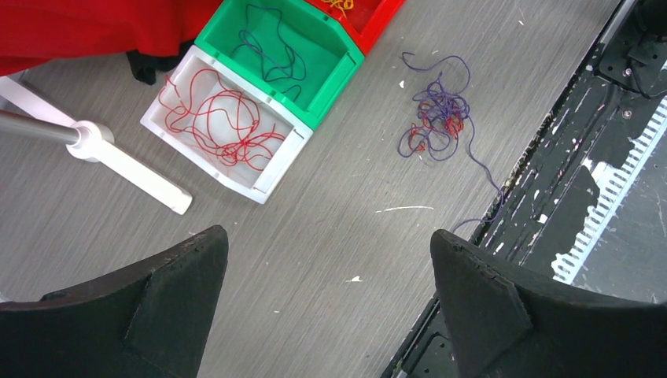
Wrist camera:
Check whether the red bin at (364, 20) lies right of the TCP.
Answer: Yep.
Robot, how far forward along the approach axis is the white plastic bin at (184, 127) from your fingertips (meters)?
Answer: Roughly 0.304 m.
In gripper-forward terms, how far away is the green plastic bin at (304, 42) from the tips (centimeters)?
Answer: Roughly 39.6 cm.
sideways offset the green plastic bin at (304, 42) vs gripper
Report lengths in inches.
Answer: Left 1.5 in.
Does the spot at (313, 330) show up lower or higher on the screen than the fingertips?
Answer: Lower.
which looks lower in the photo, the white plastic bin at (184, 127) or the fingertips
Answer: The fingertips.
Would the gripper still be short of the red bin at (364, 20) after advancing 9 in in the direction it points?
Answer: Yep.
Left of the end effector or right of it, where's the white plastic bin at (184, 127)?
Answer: Left.
